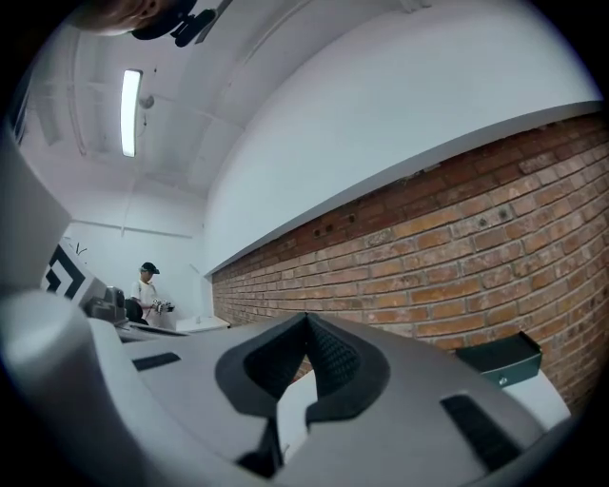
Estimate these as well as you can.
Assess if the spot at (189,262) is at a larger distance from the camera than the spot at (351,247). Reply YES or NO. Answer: YES.
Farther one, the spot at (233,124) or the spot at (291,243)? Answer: The spot at (233,124).
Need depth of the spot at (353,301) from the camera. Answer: Approximately 55.1 centimetres.
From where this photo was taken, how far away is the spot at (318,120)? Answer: Approximately 61.0 centimetres.
